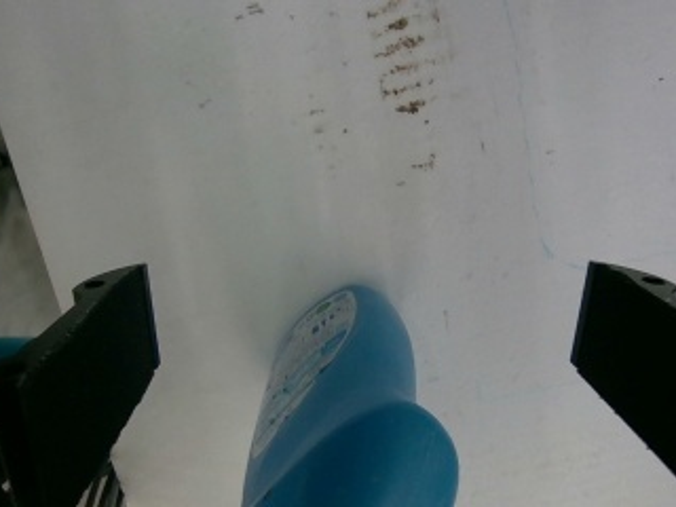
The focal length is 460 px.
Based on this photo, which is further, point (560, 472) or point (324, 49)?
point (560, 472)

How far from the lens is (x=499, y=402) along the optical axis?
0.30 metres

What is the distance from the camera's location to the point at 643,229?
28.3 centimetres

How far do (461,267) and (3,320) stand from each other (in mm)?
379

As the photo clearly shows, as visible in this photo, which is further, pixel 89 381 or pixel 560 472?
pixel 560 472

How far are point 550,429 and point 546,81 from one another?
220 millimetres

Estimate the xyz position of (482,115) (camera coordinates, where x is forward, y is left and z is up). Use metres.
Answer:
(0.268, -0.083, 0.080)

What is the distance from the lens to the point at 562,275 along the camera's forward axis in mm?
289

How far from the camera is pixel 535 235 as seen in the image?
28.3 centimetres

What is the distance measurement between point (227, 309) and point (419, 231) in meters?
0.13

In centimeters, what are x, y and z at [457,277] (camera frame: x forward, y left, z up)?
(28.7, -7.3, -1.5)

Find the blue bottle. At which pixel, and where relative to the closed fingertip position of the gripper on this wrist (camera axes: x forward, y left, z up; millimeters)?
(347, 412), offset (32, 0, -44)

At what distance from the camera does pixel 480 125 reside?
0.27 metres

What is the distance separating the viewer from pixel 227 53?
0.843 ft

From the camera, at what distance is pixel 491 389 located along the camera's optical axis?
0.994 ft

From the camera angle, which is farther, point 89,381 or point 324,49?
point 324,49

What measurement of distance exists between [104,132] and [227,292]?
0.12 metres

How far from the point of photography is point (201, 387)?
0.30 metres
